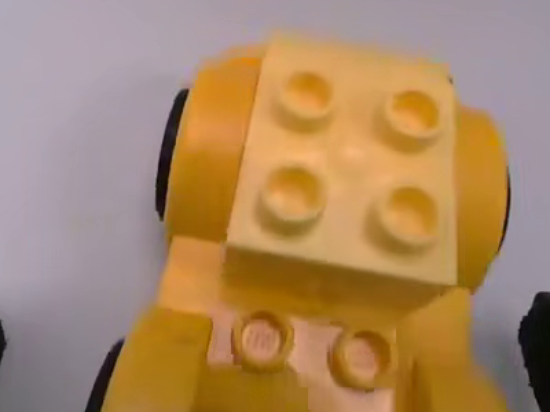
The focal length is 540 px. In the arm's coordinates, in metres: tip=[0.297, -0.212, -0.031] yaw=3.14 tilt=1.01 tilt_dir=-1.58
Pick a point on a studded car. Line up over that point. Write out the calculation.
Studded car: at (337, 254)
Where the gripper would land: (256, 323)
Offset right in the picture: about 0.010 m
Offset up in the picture: about 0.000 m
Picture right, in the arm's axes = (cos(yaw), sin(yaw)) = (cos(3.14), sin(3.14)) = (-1.000, 0.002)
Picture up, in the arm's axes = (-sin(yaw), cos(yaw)) = (-0.002, -1.000)
Move = offset right * picture right + offset up * picture up = 0.010 * (-1.000, 0.002) + 0.000 * (-0.002, -1.000) = (-0.010, 0.000) m
New position = tip + move = (0.297, -0.212) + (-0.010, 0.000) = (0.287, -0.212) m
Distance to move = sqrt((-0.010)^2 + 0.000^2) = 0.010 m
Already lined up (within 0.02 m)? 0.010 < 0.02, so yes
